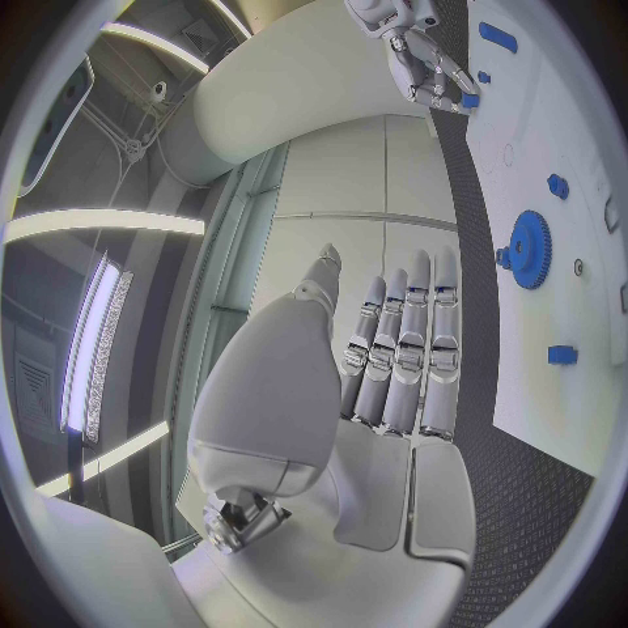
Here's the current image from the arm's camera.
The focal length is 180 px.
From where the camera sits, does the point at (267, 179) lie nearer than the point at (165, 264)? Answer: no
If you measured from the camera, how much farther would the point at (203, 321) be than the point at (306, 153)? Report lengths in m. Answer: 0.29 meters
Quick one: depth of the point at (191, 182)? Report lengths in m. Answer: 1.47 meters
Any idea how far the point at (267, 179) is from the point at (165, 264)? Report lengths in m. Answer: 1.38 meters
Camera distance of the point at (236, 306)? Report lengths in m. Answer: 1.66 meters
